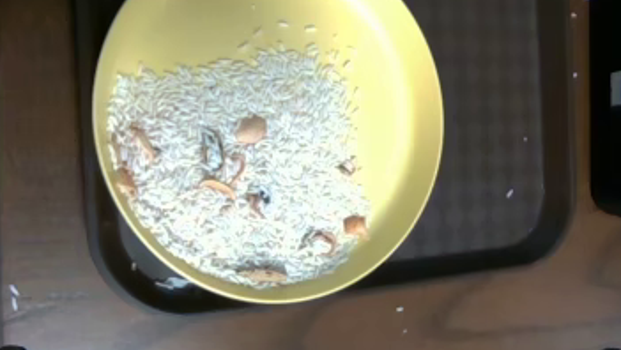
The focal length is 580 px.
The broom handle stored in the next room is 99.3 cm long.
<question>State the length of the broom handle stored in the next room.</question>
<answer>The broom handle is 99.3 cm long.</answer>
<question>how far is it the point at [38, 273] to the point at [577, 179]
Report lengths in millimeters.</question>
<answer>About 343 mm.</answer>
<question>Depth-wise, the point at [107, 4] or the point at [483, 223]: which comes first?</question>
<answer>The point at [107, 4].</answer>
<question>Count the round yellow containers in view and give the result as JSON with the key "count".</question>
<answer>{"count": 1}</answer>
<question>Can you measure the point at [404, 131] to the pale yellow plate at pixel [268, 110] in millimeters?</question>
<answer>About 82 mm.</answer>
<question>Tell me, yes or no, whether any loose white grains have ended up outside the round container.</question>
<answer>Yes, a few have.</answer>
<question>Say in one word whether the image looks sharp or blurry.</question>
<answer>Blurry</answer>
